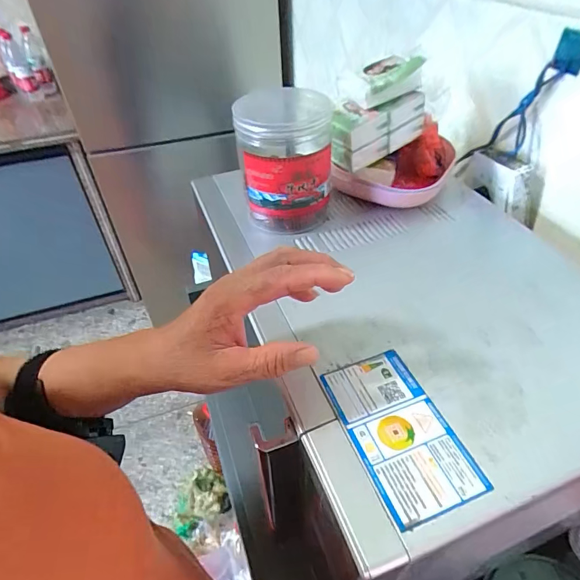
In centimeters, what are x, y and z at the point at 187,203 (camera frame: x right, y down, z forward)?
(-31.1, -26.2, 123.4)

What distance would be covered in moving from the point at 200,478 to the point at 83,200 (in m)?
1.07

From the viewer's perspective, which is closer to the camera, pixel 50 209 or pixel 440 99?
pixel 440 99

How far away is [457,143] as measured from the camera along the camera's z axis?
63.7 centimetres

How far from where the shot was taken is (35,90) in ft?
5.11

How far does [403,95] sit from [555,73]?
17.2 centimetres

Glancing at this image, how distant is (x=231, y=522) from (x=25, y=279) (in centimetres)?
120.3

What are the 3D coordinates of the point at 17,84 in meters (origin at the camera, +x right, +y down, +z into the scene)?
(-1.031, -0.779, 1.545)

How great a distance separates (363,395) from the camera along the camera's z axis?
30.3 cm

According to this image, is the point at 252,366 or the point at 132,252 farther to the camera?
the point at 132,252

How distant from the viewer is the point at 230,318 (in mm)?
246

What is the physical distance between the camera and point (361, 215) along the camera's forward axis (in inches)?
18.73

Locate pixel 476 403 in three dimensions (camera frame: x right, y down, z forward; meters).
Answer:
(0.133, 0.081, 0.292)

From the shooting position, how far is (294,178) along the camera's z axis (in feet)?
1.33

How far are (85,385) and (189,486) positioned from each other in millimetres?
1056

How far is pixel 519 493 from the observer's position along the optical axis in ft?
0.82

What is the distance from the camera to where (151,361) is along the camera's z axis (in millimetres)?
262

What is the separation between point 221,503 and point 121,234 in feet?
3.17

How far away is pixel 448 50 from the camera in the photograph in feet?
1.98

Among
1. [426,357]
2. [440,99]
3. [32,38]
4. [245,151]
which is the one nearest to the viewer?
[426,357]

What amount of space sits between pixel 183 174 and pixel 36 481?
1.05 metres

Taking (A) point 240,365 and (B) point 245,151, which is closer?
(A) point 240,365

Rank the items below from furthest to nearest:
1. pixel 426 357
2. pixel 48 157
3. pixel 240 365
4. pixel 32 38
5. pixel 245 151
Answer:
1. pixel 32 38
2. pixel 48 157
3. pixel 245 151
4. pixel 426 357
5. pixel 240 365
